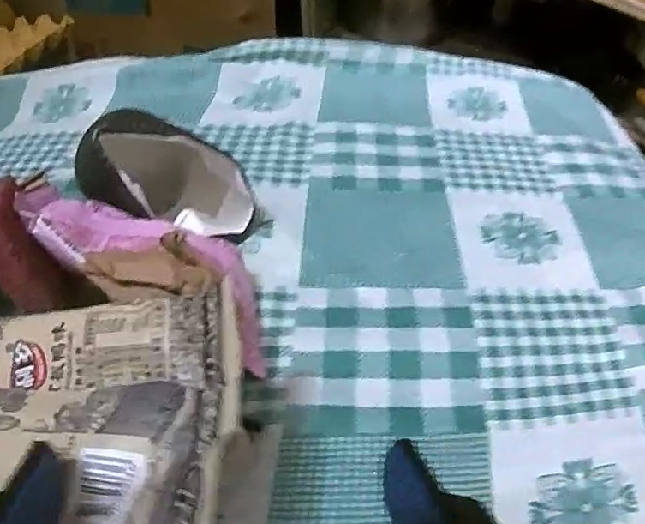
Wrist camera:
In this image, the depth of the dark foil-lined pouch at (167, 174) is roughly 8 inches.
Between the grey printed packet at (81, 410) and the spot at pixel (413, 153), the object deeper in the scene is the spot at pixel (413, 153).
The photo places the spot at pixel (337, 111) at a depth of 14 inches.
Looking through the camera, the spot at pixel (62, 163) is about 12 inches away.
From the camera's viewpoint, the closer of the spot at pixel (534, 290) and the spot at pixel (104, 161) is the spot at pixel (104, 161).
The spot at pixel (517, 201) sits 12 inches from the camera.
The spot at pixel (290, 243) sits 10 inches from the camera.
